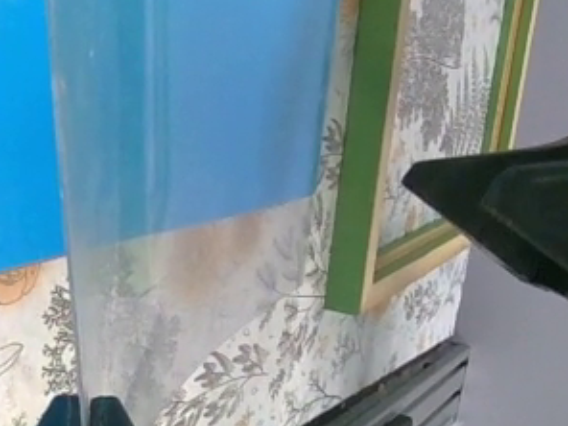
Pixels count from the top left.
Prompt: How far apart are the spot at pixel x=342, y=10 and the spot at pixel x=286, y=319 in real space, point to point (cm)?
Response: around 15.0 centimetres

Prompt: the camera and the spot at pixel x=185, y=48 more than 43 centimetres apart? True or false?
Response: false

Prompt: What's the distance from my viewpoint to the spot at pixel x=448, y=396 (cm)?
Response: around 80.3 centimetres

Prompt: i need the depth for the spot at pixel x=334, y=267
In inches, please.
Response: around 18.1 inches

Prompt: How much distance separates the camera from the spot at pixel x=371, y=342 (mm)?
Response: around 559 millimetres

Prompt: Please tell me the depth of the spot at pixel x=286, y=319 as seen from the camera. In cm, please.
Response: around 42.0 centimetres

